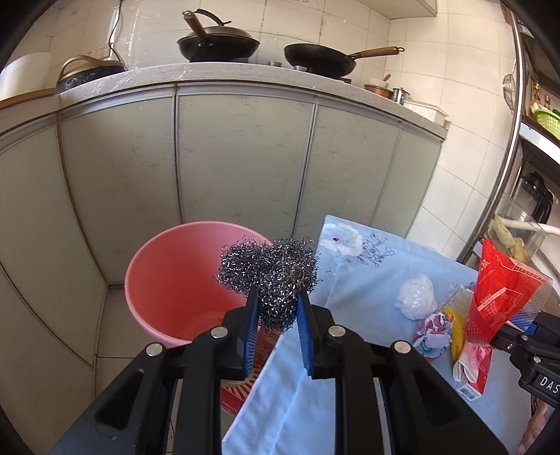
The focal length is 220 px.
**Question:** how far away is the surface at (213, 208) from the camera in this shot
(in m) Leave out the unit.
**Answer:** 0.650

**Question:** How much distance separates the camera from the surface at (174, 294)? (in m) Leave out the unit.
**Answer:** 0.350

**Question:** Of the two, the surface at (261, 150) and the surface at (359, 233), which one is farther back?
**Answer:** surface at (261, 150)

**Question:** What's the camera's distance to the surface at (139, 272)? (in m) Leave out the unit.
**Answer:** 0.256

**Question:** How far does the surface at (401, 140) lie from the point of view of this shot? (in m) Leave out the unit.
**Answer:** 0.712

